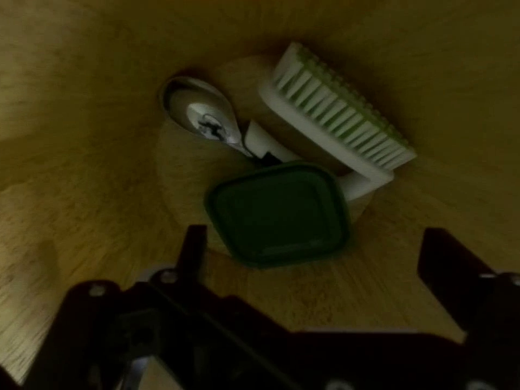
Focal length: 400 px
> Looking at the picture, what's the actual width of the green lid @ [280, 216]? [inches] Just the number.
3.5
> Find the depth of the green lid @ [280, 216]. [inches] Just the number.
10.8
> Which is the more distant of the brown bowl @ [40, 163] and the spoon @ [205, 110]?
spoon
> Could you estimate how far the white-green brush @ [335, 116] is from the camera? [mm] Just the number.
225
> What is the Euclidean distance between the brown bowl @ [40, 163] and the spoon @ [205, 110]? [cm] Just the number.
9.7
